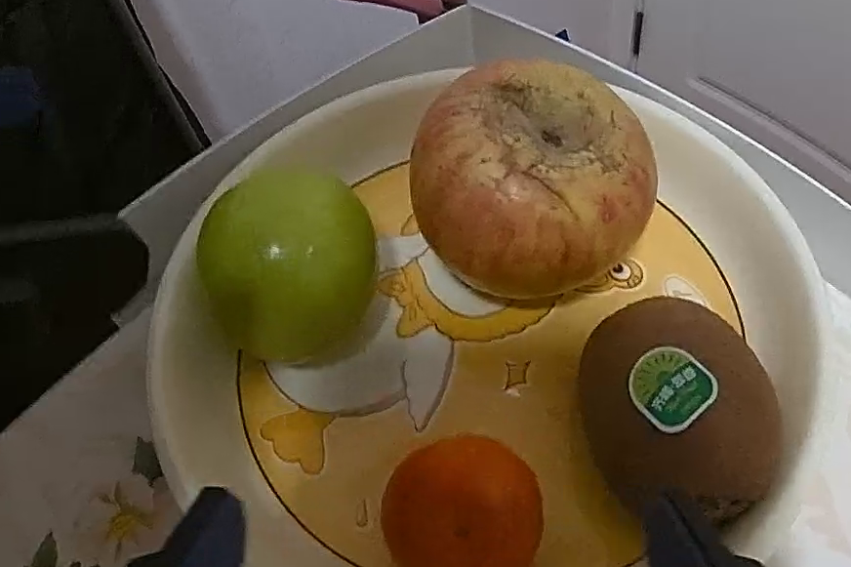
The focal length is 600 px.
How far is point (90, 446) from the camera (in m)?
0.18
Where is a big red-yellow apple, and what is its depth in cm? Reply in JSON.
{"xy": [534, 191], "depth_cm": 14.1}
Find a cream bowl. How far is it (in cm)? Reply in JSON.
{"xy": [205, 455], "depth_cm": 15.1}
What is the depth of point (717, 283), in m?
0.18
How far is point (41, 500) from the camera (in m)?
0.17
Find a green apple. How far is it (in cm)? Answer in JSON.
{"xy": [288, 264], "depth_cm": 15.5}
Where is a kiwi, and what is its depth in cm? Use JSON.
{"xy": [680, 411], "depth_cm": 12.7}
